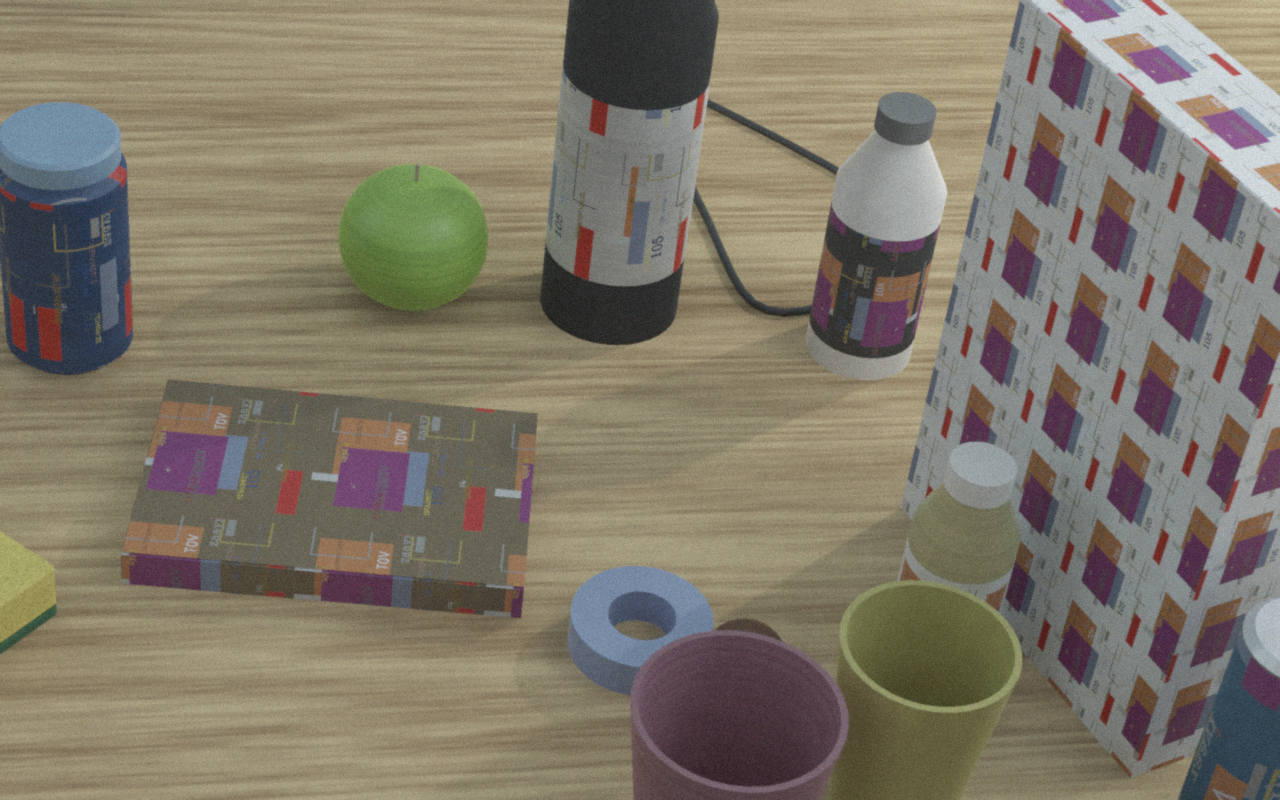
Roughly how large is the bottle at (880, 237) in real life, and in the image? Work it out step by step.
Physical size ≈ 16.1 cm
Opposite edges: (853, 377), (909, 93)
Size in the image = √((909 − 853)² + (377 − 93)²) = 289 px
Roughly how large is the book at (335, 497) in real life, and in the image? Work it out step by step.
Physical size ≈ 18.6 cm
Opposite edges: (140, 481), (529, 514)
Size in the image = √((529 − 140)² + (514 − 481)²) = 390 px
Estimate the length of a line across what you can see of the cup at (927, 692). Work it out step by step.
Physical size ≈ 7.0 cm
Opposite edges: (839, 687), (1008, 698)
Size in the image = √((1008 − 839)² + (698 − 687)²) = 169 px
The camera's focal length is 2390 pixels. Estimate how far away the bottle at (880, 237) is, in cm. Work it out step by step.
Distance from the camera = focal length × physical size / size in the image = 2390 × 16.1 / 289 = 133.1 cm
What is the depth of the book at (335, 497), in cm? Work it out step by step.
Distance from the camera = focal length × physical size / size in the image = 2390 × 18.6 / 390 = 114.0 cm
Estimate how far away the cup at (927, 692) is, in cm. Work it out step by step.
Distance from the camera = focal length × physical size / size in the image = 2390 × 7.0 / 169 = 99.0 cm
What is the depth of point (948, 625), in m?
1.028
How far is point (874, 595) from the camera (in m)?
1.014
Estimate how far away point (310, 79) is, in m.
1.462
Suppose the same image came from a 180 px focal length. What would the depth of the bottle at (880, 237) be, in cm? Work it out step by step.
Distance from the camera = focal length × physical size / size in the image = 180 × 16.1 / 289 = 10.0 cm
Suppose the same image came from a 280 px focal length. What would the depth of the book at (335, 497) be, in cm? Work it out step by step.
Distance from the camera = focal length × physical size / size in the image = 280 × 18.6 / 390 = 13.4 cm
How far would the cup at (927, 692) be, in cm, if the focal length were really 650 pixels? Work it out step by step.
Distance from the camera = focal length × physical size / size in the image = 650 × 7.0 / 169 = 26.9 cm
